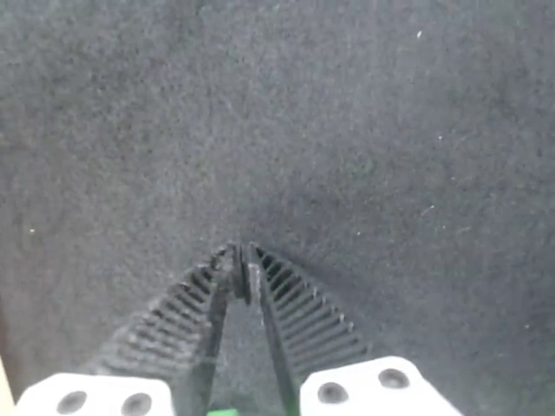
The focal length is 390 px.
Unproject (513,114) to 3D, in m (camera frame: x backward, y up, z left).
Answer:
(-0.119, 0.026, -0.073)

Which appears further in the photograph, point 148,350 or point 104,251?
point 104,251

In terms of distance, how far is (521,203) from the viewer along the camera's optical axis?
0.123m

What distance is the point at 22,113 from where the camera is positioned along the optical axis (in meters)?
0.120

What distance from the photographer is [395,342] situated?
12.9cm

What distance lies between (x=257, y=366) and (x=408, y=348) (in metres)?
0.050

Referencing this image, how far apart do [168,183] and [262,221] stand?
32 mm

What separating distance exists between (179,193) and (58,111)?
44 mm

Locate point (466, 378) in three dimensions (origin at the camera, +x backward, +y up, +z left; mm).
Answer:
(-131, -58, -64)

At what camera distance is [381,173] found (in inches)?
4.79

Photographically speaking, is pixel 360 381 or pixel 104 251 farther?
pixel 104 251

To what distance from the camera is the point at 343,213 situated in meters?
0.124

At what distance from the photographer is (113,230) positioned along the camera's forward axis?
0.125m

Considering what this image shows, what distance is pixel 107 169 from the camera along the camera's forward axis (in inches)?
4.82

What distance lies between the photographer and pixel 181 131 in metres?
0.121

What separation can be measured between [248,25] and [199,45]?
0.015 m

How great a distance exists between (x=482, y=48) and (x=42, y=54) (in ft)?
0.428

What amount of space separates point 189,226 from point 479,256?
0.092 meters

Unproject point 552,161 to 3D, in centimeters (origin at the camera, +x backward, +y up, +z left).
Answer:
(-12.1, 1.3, -8.6)

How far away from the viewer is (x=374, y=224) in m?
0.124

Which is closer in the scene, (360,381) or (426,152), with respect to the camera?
(360,381)
